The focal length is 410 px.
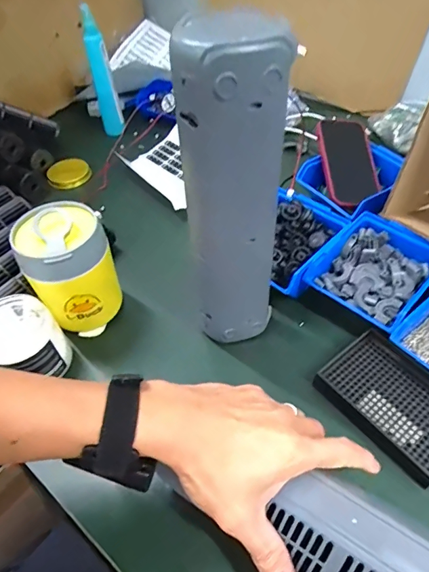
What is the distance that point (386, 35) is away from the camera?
27.82 inches

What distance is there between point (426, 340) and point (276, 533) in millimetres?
265

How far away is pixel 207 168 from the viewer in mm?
314

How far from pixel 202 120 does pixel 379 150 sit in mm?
438

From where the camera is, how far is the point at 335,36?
2.340 ft

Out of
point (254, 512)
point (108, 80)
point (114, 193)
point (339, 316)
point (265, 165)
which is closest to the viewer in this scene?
point (254, 512)

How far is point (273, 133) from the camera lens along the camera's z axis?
0.29 metres

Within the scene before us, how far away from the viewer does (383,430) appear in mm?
385

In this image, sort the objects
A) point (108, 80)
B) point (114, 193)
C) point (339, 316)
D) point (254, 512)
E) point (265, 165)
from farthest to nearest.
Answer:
point (108, 80), point (114, 193), point (339, 316), point (265, 165), point (254, 512)

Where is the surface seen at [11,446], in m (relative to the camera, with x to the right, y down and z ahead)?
(-0.124, 0.098, 0.249)

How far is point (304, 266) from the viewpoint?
0.46m

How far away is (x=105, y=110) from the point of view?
2.676ft

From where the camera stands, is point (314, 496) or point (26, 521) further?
point (26, 521)

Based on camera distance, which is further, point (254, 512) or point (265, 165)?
point (265, 165)

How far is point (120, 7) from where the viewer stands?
3.303 feet

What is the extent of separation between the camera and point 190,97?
0.27 m

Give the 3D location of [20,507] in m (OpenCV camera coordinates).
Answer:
(-0.314, 0.359, 0.661)

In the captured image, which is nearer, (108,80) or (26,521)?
(26,521)

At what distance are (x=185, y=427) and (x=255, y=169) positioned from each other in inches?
7.65

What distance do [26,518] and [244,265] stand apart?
611 millimetres

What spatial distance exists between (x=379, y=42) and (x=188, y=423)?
0.75 m

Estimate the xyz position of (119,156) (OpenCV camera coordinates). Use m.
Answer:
(-0.173, -0.236, 0.742)

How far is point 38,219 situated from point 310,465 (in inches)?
13.75
